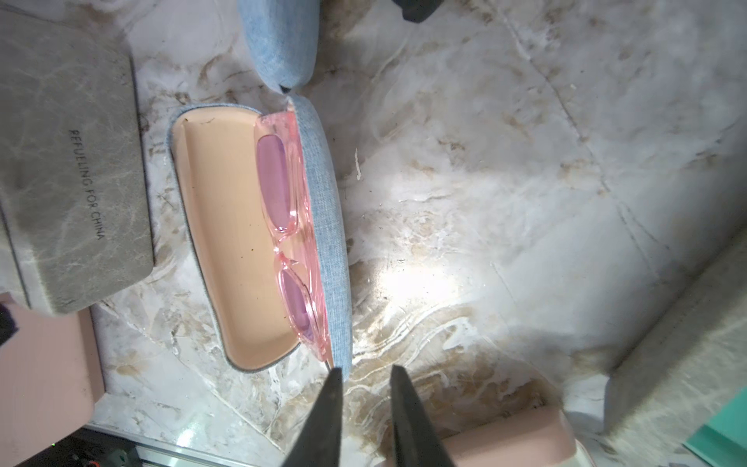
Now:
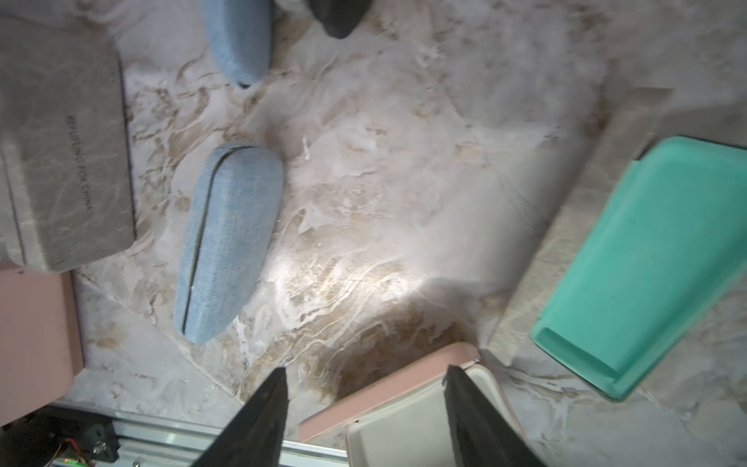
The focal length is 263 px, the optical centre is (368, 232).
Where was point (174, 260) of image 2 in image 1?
[197, 289]
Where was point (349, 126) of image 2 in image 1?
[416, 138]
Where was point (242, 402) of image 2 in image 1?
[272, 440]
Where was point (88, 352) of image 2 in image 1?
[108, 378]
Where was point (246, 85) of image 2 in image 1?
[288, 89]
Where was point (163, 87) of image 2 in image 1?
[183, 90]
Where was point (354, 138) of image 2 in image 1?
[422, 153]
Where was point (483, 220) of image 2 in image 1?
[588, 260]
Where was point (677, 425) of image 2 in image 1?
out of view
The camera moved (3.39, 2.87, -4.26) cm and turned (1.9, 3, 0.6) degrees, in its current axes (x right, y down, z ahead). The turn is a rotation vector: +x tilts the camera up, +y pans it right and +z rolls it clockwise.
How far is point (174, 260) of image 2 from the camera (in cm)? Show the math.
Match in image 1: (197, 289)
Lens distortion: small
Without the rotation = (197, 289) rotated by (-1.9, -3, -0.6) degrees = (176, 302)
Disparity in y = 302 - 260 = 42 px
Pixels from centre = 302 - 232 = 70 px
Depth = (focal length × move down - pixels from centre × move ahead) / disparity = (263 × 2.87 - 70 × (-4.26)) / 42 = (754.81 - (-298.2)) / 42 = 1053.01 / 42 = 25.1 cm
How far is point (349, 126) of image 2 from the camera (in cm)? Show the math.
Match in image 1: (416, 138)
Lens distortion: small
Without the rotation = (416, 138) rotated by (-1.9, -3, -0.6) degrees = (401, 148)
Disparity in x = 401 - 349 = 52 px
Pixels from centre = 401 - 368 = 33 px
Depth = (focal length × move right - pixels from centre × move ahead) / disparity = (263 × 3.39 - 33 × (-4.26)) / 52 = (891.57 - (-140.58)) / 52 = 1032.15 / 52 = 19.8 cm
